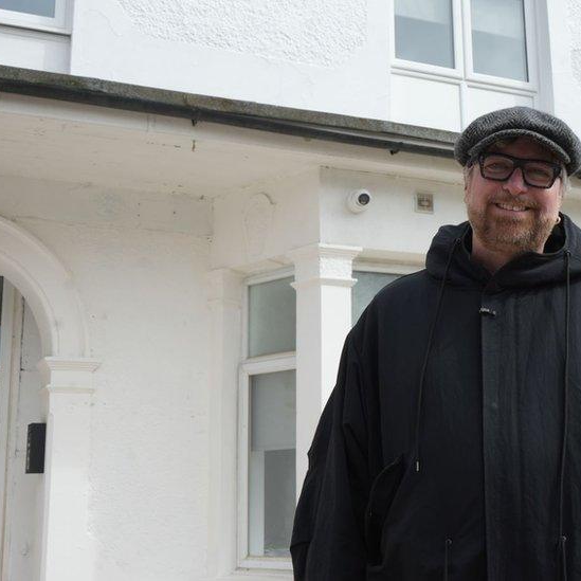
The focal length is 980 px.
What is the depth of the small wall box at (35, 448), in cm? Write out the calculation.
Opposite edges: (37, 422), (34, 474)
True size ~ 32.6 cm
Size in pixels = sqrt((37 - 34)**2 + (474 - 422)**2) = 52 px
Depth = focal length * true size / size in pixels = 980 * 32.6 / 52 = 614.4 cm
